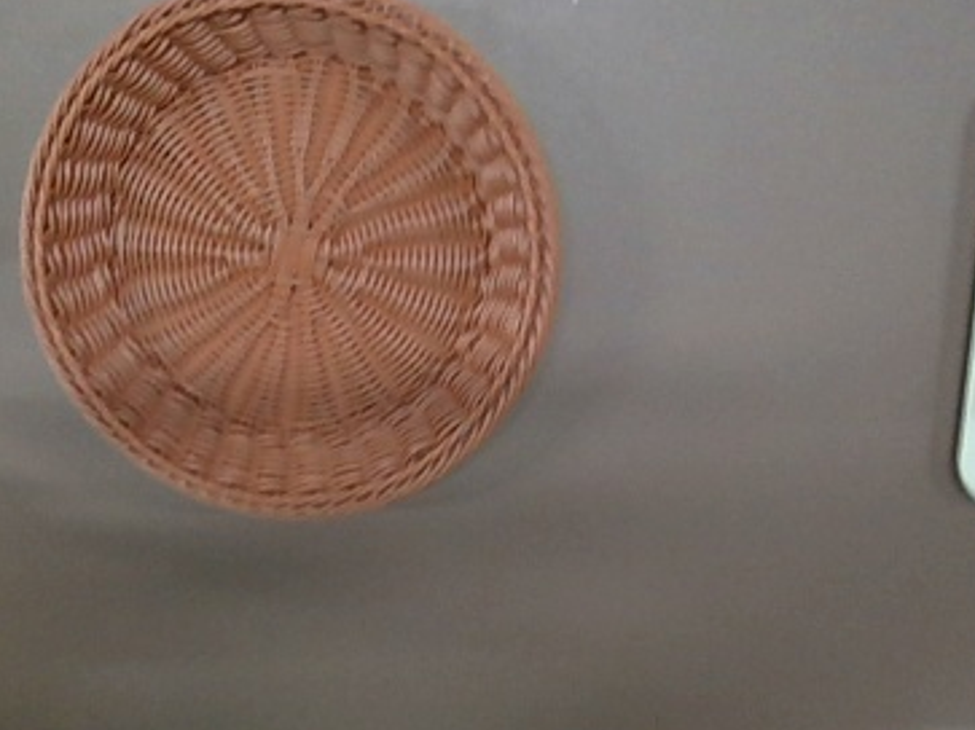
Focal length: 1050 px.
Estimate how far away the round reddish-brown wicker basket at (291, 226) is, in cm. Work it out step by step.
Physical size ≈ 28.7 cm
Edge pixels: (25, 244), (557, 244)
Size in the image = 557 − 25 = 532 px
Distance from the camera = focal length × physical size / size in the image = 1050 × 28.7 / 532 = 56.6 cm
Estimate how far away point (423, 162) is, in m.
0.589
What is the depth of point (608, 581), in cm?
67.4
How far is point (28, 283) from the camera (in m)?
0.568
